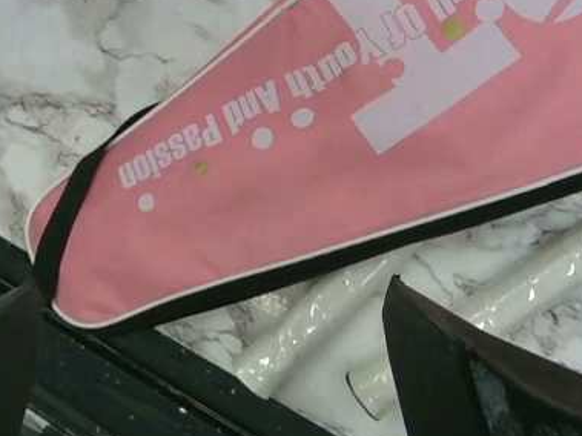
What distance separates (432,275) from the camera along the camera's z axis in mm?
344

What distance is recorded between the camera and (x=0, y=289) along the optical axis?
16.14 inches

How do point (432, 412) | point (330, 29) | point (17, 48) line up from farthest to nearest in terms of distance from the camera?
1. point (17, 48)
2. point (330, 29)
3. point (432, 412)

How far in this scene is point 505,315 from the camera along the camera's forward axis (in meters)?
0.315

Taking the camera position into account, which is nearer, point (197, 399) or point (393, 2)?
point (393, 2)

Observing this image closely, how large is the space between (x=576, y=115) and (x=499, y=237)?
75 mm

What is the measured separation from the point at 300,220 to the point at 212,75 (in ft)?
0.328

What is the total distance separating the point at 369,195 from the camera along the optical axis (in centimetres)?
31.3

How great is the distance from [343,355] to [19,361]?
25.0 cm

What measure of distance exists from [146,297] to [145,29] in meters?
0.170

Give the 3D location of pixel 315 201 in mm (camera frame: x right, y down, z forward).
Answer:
(12, -9, 319)

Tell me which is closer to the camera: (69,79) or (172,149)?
(172,149)

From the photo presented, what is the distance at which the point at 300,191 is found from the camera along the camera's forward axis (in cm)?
32.1

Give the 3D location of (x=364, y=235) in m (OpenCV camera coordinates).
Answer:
(0.037, 0.009, 0.314)

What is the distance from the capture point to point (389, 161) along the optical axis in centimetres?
31.1

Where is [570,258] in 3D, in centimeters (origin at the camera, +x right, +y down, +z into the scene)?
(13.6, 2.0, 30.8)

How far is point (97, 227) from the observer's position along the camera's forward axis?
352mm

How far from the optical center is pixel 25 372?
0.429 ft

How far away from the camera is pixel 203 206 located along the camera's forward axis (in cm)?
33.4

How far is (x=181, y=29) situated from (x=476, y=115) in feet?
0.612

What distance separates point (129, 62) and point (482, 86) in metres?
0.216

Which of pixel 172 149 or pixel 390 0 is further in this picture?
pixel 172 149

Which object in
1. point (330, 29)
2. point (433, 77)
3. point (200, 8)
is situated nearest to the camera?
point (433, 77)
